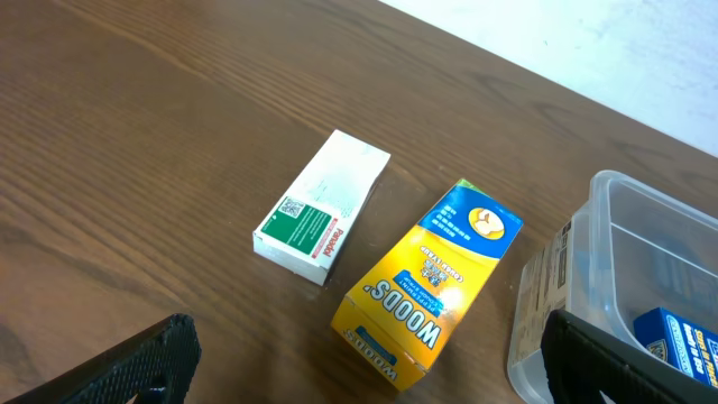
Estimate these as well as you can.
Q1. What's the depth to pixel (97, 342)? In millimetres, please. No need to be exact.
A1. 186 mm

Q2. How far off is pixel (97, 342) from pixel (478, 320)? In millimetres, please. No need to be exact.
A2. 228 mm

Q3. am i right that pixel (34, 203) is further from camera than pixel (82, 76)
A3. nope

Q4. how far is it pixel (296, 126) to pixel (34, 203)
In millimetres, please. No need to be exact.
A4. 192 mm

